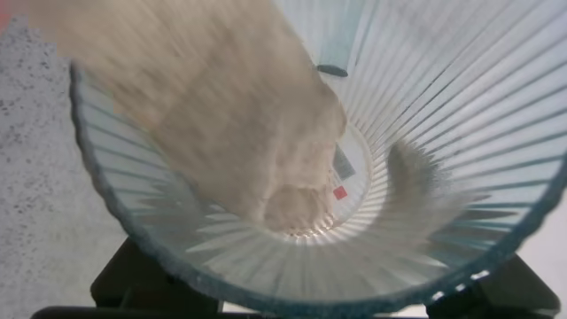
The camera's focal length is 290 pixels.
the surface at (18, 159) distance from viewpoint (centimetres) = 19.8
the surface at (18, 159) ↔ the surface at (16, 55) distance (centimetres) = 7.3
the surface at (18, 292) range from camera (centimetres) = 25.2
